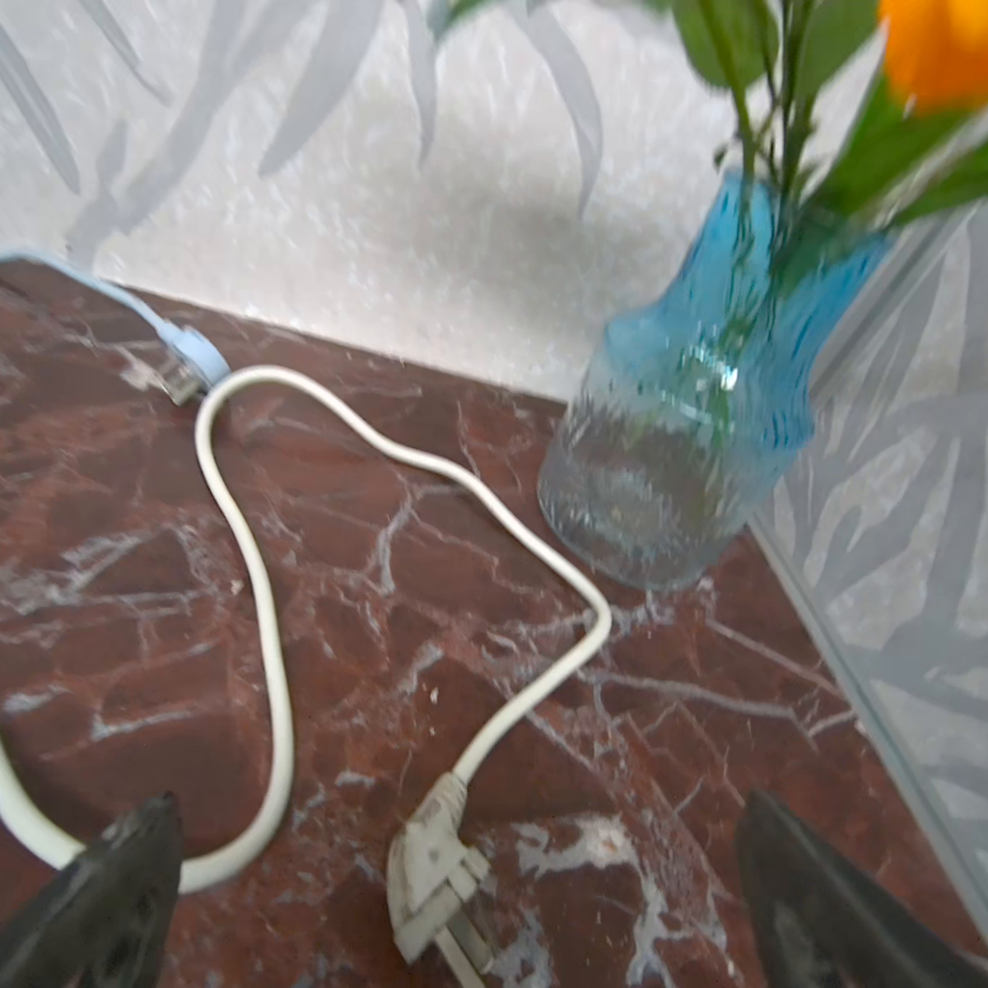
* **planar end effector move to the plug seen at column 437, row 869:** 0.007 m left; 0.089 m down
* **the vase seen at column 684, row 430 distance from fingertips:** 0.233 m
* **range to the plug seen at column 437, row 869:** 0.176 m
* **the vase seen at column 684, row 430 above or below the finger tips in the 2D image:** above
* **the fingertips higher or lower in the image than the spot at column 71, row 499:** lower
